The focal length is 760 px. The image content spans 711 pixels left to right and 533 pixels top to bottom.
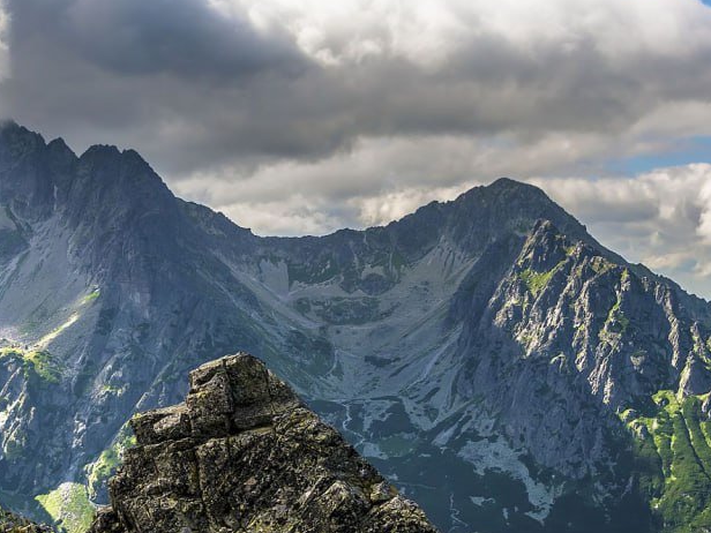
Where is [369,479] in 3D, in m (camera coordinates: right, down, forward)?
(0.99, 17.86, 64.38)

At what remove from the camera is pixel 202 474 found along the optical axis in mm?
63727

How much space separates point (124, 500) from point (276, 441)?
1441cm

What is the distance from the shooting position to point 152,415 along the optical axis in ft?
239

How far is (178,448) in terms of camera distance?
6647 cm

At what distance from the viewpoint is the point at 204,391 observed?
69.9 metres

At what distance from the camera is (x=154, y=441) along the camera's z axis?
2694 inches

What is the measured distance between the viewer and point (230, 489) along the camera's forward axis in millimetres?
62746

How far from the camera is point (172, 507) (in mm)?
62043

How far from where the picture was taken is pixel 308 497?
59.2 m

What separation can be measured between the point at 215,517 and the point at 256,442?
22.7 ft

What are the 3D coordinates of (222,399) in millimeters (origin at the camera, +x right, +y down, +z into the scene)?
(-12296, 12154, 68851)

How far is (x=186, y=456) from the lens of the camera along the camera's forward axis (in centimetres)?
6566

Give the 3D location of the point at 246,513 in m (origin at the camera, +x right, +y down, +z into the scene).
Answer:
(-8.92, 19.88, 61.02)

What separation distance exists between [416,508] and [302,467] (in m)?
9.63

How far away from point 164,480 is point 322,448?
1385cm

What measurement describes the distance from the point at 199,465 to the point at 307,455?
945cm

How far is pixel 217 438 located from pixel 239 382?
6516 millimetres
